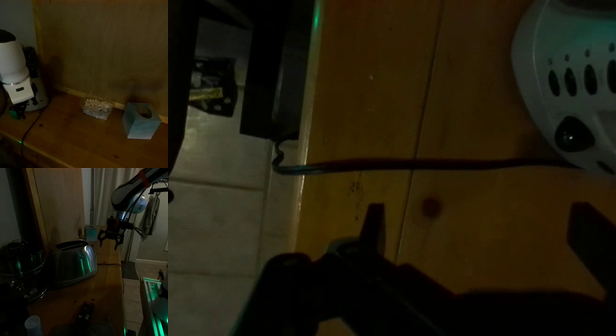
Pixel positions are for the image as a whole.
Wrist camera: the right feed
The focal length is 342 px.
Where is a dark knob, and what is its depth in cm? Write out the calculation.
Location: (575, 135)
Opposite edges: (558, 125), (587, 148)
Span in pixels = √((587 − 558)² + (148 − 125)²) = 37 px
Real span ≈ 2.3 cm
Distance = focal length × real span / span in pixels = 342 × 2.3 / 37 = 21.3 cm
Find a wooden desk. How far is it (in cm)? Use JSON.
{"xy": [366, 116], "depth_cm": 25.0}
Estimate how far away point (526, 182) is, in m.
0.29
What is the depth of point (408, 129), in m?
0.26
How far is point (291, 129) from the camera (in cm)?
104.0
